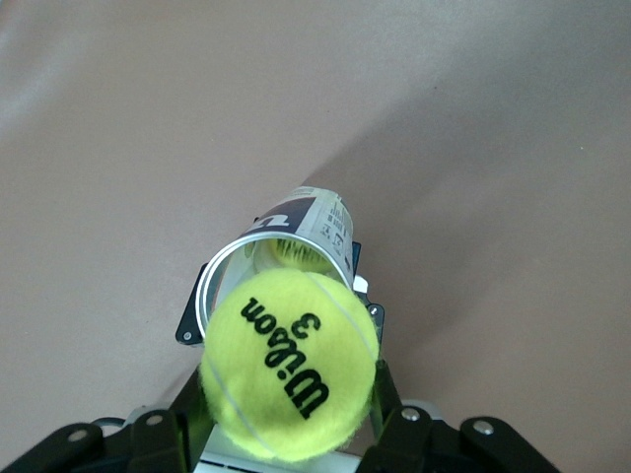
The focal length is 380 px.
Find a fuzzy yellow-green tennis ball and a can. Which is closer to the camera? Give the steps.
Fuzzy yellow-green tennis ball: at (292, 349), depth ≈ 12.7 cm
Can: at (312, 217), depth ≈ 21.6 cm
Comparison: 12.7 < 21.6
Closer to the camera: fuzzy yellow-green tennis ball
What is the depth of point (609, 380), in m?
0.389
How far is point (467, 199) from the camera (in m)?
0.359
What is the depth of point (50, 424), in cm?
46.4
